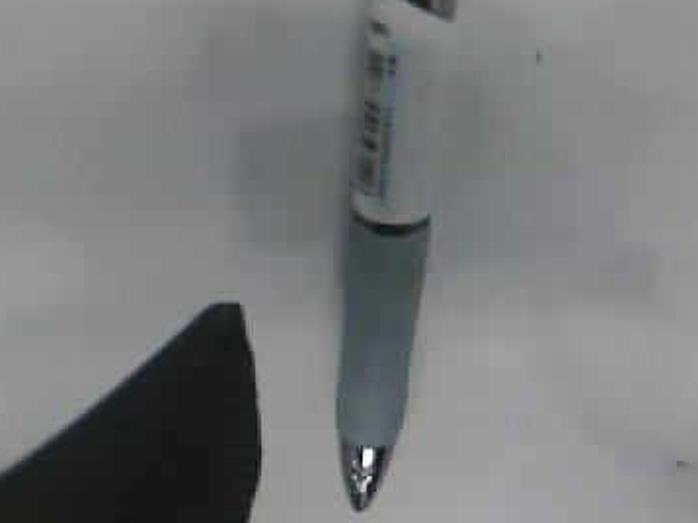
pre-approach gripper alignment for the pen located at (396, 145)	12 mm to the left, 14 mm up
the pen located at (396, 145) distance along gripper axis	24 mm
